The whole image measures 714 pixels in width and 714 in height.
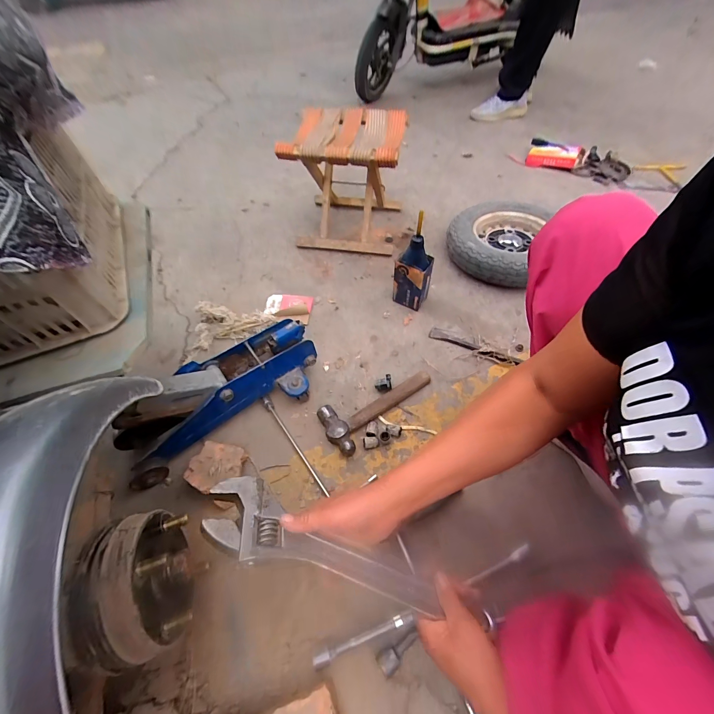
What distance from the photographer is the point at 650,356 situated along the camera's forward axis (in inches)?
8.83

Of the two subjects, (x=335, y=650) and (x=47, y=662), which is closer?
(x=47, y=662)

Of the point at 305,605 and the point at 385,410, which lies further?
the point at 385,410

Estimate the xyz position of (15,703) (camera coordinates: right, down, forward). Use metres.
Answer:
(-0.172, 0.175, 0.164)

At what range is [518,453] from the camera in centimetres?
36.3

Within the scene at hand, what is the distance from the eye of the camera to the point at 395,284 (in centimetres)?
79.6

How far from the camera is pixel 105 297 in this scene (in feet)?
1.360

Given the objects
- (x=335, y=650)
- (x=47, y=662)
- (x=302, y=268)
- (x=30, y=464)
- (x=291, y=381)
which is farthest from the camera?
(x=302, y=268)

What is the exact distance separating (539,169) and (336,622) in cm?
157.4

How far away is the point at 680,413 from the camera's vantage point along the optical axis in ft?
0.674

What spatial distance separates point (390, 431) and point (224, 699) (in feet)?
1.454

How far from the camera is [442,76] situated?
1.768m

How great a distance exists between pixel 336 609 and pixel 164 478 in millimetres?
373

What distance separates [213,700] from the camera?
437 millimetres

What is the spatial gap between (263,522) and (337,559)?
9.5 cm

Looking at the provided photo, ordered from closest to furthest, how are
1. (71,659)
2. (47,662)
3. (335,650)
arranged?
(47,662)
(71,659)
(335,650)

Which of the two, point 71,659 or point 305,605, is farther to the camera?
point 305,605

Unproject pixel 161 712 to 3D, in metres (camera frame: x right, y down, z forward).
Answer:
(-0.257, 0.468, 0.427)

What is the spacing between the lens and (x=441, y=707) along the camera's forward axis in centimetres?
43.0

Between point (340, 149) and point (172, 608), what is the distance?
35.32 inches

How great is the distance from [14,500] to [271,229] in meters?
1.044

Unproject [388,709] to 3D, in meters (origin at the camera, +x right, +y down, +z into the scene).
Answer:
(0.042, 0.469, 0.432)

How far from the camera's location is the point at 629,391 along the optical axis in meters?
0.236
